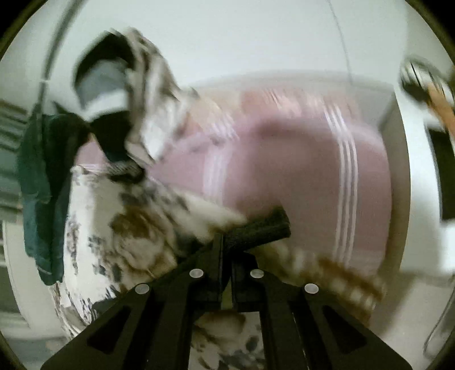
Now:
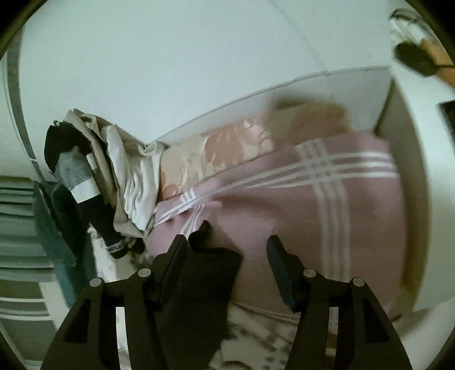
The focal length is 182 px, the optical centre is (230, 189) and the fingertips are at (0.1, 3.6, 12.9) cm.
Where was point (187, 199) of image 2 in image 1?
[221, 129]
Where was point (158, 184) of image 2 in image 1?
[180, 123]
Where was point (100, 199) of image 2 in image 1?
[122, 114]
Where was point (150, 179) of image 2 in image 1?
[175, 116]
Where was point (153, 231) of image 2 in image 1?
[167, 161]
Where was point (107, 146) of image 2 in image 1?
[148, 71]
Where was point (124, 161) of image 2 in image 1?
[157, 93]
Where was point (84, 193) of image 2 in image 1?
[111, 103]
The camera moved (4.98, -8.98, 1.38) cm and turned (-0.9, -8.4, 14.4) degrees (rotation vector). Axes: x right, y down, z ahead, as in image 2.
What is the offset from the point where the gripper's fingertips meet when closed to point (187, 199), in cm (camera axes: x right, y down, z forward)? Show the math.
Match in image 1: (221, 129)
Lens distortion: small
With the camera's turn undone = (221, 129) rotated by (0.9, 8.4, -14.4) degrees = (232, 127)
Parallax in y = 127 - 199 = -72 px
Pixels from centre = 127 - 189 = -62 px
Depth = (focal length × move down - pixels from centre × move ahead) / parallax = (182 × (-8.98) - (-62) × 1.38) / (-72) = (-1634.36 - (-85.56)) / (-72) = -1548.8 / (-72) = 21.5 cm
Right of the camera = (x - centre x) × depth / focal length = (187 - 230) × 21.5 / 182 = -5.1 cm
Down from the camera = (y - centre y) × depth / focal length = (199 - 189) × 21.5 / 182 = 1.2 cm
From the fingertips = (right, down, depth) - fingertips = (-5.1, 1.2, 21.5) - (0.1, 3.6, 12.9) = (-5.2, -2.4, 8.6) cm
Would closing now pinch that exact spot? no
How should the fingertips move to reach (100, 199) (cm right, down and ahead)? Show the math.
Match in image 1: (122, 114)
Lens distortion: too large to triangulate
Depth by eye ≈ 22.8 cm
Right of the camera ≈ -20.1 cm
Down from the camera ≈ 1.5 cm
From the fingertips = (right, down, depth) - fingertips = (-20.1, 1.5, 22.8) - (0.1, 3.6, 12.9) = (-20.2, -2.1, 9.9) cm
Would closing now pinch that exact spot? no
